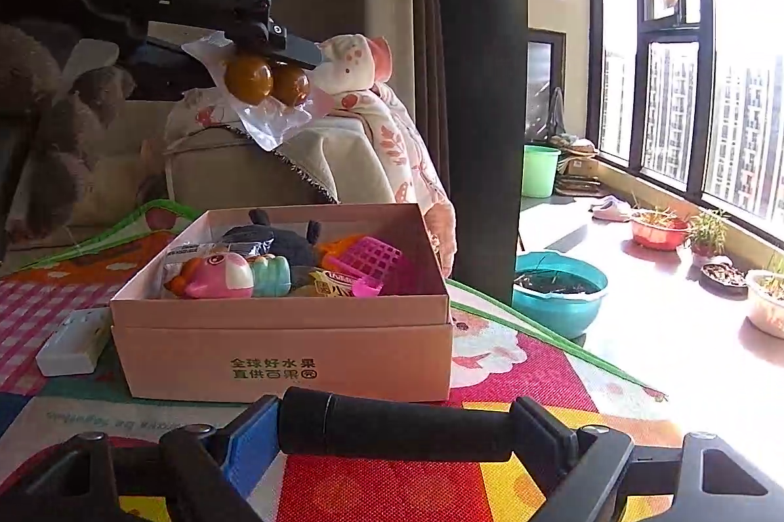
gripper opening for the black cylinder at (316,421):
15 mm.
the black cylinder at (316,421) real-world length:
61 mm.
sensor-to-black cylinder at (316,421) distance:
124 mm.
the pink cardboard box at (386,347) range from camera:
261 mm.
